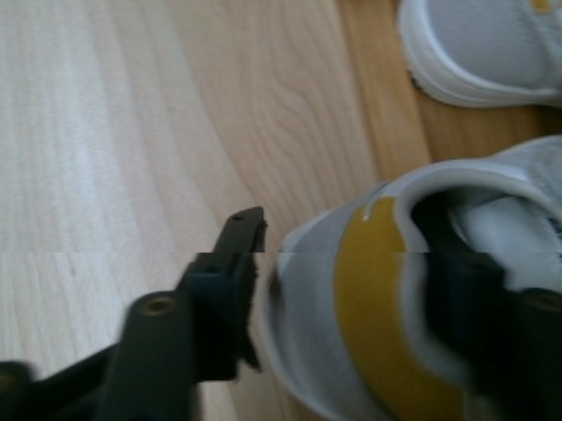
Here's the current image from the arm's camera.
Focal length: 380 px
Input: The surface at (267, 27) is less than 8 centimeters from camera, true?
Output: no
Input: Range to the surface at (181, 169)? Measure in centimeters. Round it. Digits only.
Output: 15
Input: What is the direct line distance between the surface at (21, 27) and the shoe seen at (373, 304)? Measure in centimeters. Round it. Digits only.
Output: 16
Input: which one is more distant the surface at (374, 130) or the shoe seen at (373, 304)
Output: surface at (374, 130)
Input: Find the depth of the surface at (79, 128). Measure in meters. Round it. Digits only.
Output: 0.15
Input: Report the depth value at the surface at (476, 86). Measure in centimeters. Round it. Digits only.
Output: 14
